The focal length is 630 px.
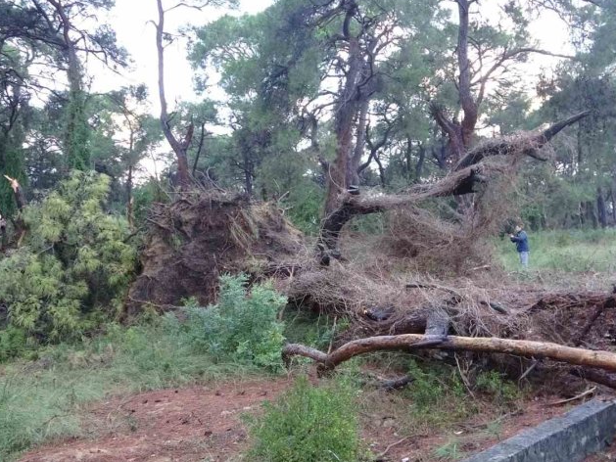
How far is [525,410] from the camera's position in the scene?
208 inches

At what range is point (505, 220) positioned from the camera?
9.77 metres

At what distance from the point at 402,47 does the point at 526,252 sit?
9.81 metres

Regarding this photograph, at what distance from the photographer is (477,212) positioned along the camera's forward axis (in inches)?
376

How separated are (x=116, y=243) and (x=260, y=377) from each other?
4.28 metres

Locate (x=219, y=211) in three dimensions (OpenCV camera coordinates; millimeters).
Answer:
(-1429, -309, 10178)

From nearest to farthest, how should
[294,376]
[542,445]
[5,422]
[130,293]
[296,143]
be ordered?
[542,445]
[5,422]
[294,376]
[130,293]
[296,143]

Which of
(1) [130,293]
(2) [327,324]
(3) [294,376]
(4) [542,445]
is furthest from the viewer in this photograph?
(1) [130,293]

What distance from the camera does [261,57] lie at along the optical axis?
61.6 ft

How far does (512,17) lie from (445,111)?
426cm

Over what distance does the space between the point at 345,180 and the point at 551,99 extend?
794 centimetres

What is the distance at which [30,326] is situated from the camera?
8.88 m

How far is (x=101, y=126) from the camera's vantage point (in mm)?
34605

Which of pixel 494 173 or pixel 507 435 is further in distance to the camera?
pixel 494 173

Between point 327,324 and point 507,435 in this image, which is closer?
point 507,435

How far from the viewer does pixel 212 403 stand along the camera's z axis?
19.6 feet

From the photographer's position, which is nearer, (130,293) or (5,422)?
(5,422)

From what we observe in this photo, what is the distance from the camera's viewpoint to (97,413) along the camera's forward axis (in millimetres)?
5832

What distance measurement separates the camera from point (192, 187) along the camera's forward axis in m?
11.0

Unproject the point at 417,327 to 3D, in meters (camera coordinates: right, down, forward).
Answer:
(1.13, 0.99, 6.44)

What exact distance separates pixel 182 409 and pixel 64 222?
5102 mm

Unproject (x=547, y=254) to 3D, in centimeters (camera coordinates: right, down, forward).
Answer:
(562, 56, 1471)

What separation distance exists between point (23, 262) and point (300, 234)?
459 cm
